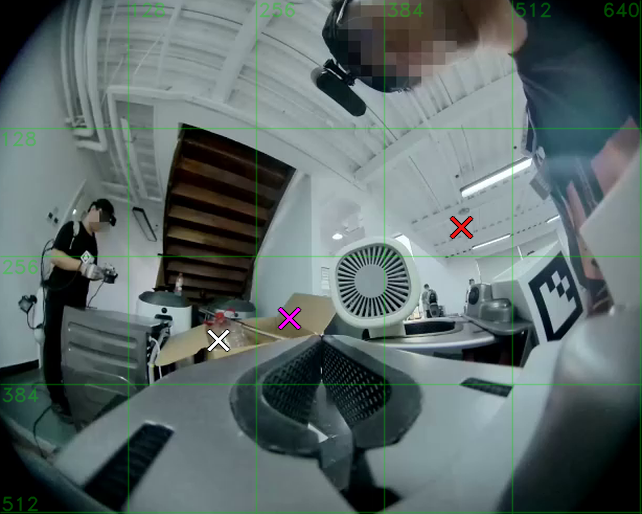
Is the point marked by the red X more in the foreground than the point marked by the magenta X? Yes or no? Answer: No
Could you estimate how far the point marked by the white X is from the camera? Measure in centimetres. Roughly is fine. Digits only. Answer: 75
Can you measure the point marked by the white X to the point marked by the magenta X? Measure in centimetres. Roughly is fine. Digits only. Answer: 51
